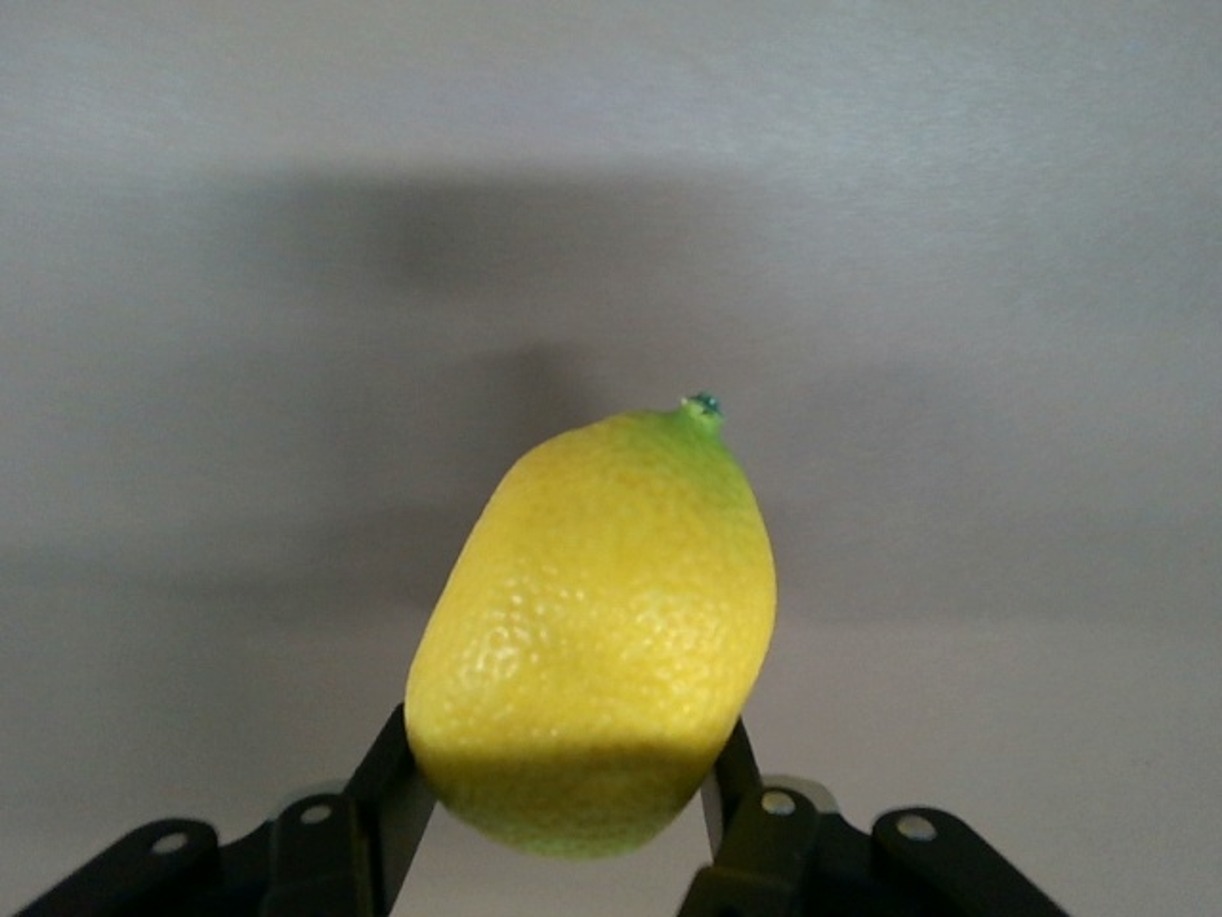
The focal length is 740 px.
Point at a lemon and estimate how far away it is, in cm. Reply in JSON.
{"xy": [587, 663], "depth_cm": 11.3}
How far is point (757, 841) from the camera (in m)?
0.104
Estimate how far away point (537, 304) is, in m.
0.210
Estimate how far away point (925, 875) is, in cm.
9.5
